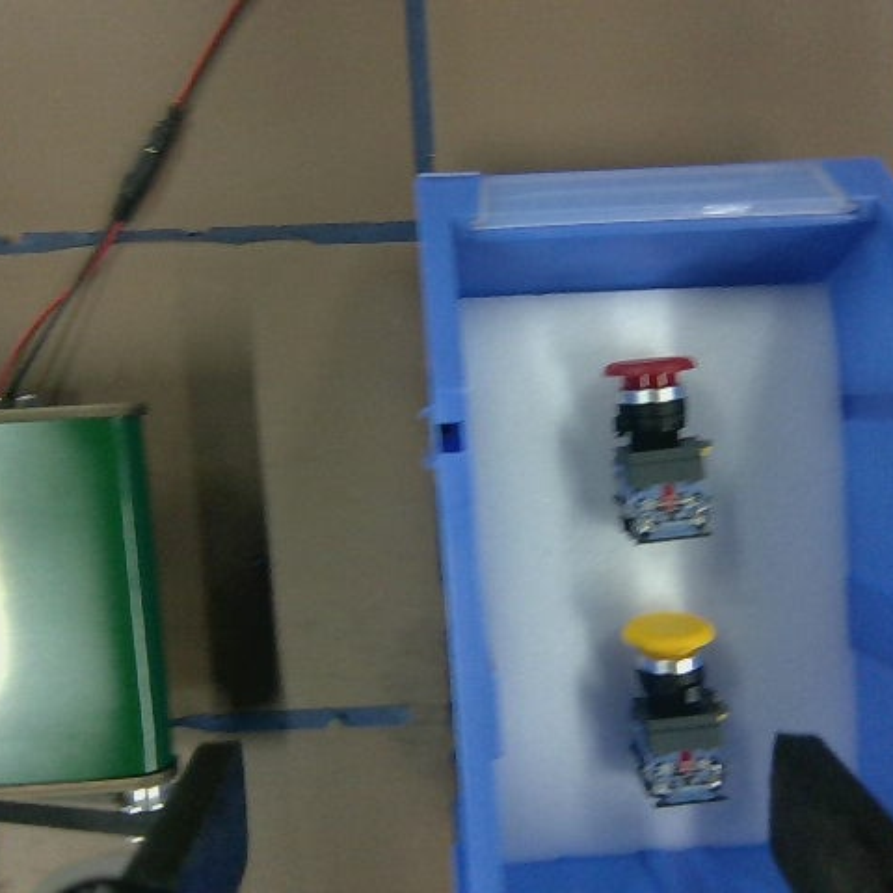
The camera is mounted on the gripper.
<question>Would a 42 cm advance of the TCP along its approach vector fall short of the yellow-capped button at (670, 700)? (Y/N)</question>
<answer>N.</answer>
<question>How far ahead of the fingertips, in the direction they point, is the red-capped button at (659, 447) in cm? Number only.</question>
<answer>22.3</answer>
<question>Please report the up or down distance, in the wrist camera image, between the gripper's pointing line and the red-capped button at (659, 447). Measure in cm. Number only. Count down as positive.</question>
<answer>-3.3</answer>
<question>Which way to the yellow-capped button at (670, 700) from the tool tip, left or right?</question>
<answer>right</answer>
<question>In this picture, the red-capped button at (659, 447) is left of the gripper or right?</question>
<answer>right</answer>
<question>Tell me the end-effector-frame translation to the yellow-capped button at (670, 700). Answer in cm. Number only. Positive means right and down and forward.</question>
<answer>[9.0, 8.0, 21.7]</answer>
